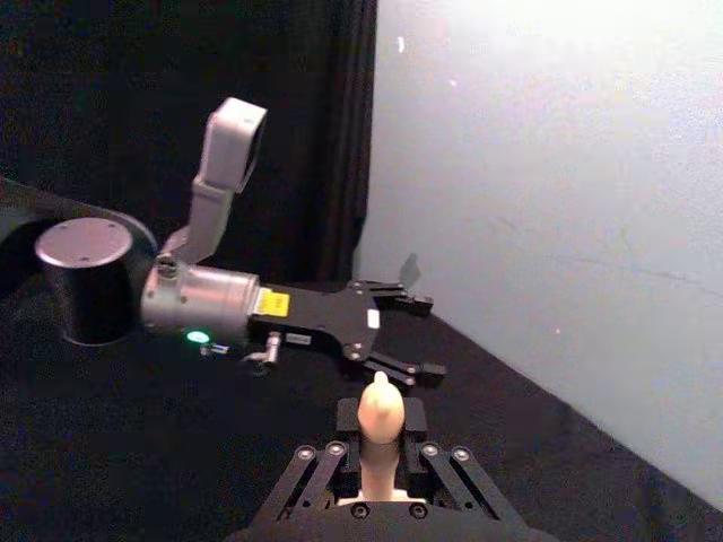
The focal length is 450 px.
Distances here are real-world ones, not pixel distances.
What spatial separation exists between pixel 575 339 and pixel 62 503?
50.6 centimetres

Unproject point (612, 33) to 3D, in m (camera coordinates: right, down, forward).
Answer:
(0.263, -0.247, 0.456)

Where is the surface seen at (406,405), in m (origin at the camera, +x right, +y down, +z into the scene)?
(0.016, 0.045, 0.148)

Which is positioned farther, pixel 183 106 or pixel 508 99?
pixel 183 106

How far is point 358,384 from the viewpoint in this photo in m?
0.503

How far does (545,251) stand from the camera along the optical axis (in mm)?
544

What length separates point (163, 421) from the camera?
409 mm

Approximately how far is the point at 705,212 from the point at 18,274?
564 mm

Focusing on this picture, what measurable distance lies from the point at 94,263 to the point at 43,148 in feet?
2.150

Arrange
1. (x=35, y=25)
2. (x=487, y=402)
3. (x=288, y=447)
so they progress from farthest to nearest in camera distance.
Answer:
(x=35, y=25)
(x=487, y=402)
(x=288, y=447)

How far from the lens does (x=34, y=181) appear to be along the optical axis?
0.788m

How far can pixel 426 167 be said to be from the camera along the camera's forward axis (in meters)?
0.768

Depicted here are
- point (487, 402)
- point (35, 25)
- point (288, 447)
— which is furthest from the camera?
point (35, 25)

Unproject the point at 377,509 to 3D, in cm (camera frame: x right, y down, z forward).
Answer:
(0.4, 5.1, 9.5)

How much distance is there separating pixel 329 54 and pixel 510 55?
18.14 inches

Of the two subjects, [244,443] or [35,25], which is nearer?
[244,443]

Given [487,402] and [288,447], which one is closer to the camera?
[288,447]

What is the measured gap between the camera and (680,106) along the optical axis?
401mm

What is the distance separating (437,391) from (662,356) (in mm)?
227

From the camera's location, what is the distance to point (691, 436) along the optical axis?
0.400m

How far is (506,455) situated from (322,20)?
865mm

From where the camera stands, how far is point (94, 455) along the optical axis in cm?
35.7

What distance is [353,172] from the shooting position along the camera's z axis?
95.5 cm
